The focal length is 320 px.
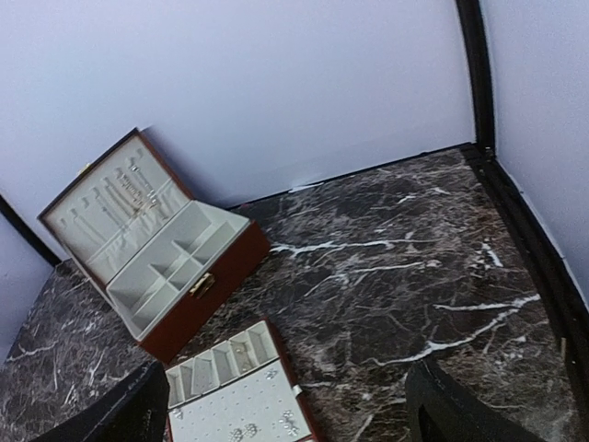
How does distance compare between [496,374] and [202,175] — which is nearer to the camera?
[496,374]

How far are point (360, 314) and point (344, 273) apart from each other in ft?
0.21

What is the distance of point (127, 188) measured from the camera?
0.50 m

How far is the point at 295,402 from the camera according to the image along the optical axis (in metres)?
0.26

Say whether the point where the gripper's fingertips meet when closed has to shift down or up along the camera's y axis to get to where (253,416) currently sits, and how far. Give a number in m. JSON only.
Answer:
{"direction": "down", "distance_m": 0.135}

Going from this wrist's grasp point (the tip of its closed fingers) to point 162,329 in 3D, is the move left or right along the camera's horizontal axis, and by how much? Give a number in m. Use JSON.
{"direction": "left", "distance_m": 0.157}

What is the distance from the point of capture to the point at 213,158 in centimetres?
56.0

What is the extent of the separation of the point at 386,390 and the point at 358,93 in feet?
1.35

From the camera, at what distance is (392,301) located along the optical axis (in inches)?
12.78

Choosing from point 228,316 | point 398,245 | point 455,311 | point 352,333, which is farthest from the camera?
point 228,316

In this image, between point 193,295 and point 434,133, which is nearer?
point 193,295

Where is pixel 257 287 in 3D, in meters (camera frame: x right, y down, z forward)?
(-0.039, 0.090, 0.423)

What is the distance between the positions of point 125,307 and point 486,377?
0.52 metres

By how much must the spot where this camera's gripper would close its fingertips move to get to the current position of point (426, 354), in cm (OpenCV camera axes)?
(13.5, 7.5, 17.1)

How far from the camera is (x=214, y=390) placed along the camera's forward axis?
0.30m

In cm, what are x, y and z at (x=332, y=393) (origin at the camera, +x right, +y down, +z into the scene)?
(4.6, 16.7, 27.5)

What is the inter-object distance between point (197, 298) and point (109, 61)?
1.379 ft

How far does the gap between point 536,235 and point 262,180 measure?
18.20 inches

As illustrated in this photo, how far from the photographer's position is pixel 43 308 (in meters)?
0.65

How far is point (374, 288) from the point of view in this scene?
0.35m

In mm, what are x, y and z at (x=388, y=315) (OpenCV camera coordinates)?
(109, 99, 314)

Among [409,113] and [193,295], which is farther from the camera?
[409,113]

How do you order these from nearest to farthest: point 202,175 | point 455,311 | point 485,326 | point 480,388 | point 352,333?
1. point 480,388
2. point 485,326
3. point 455,311
4. point 352,333
5. point 202,175

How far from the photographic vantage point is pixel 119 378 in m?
0.39

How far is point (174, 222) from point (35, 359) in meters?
0.48

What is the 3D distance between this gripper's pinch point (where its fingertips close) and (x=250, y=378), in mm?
234

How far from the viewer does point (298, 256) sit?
435 millimetres
